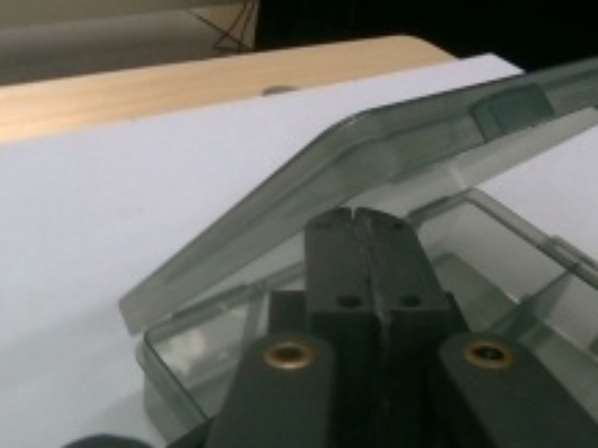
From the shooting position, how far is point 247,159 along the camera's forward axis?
0.367m

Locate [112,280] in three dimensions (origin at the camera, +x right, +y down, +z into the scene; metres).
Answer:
(-0.083, 0.025, 0.267)

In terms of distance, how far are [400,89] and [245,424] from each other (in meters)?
0.461

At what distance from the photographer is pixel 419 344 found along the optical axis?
7.8 centimetres

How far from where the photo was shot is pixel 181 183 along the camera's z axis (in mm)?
333

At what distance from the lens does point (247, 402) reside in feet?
0.212

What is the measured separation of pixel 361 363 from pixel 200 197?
258 millimetres

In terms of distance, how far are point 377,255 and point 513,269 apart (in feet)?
0.778

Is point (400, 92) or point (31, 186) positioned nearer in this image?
point (31, 186)

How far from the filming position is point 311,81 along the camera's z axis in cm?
52.7

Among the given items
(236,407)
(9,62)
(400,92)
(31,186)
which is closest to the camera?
(236,407)

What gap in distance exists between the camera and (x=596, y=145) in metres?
0.486

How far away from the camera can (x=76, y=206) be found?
301 millimetres

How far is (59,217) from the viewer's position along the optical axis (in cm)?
29.3

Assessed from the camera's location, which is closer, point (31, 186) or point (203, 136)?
point (31, 186)

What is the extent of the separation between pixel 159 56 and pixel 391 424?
78.41 inches

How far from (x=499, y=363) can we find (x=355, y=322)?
18 millimetres

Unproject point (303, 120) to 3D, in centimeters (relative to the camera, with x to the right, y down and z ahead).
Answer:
(0.3, -7.3, 42.2)

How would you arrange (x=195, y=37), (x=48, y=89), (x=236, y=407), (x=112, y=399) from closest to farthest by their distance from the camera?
(x=236, y=407), (x=112, y=399), (x=48, y=89), (x=195, y=37)

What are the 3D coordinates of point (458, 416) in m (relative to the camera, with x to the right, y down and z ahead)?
(0.018, 0.021, 0.066)

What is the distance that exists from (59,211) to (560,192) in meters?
0.323

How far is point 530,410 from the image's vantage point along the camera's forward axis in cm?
6.2

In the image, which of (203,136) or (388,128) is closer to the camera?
(388,128)
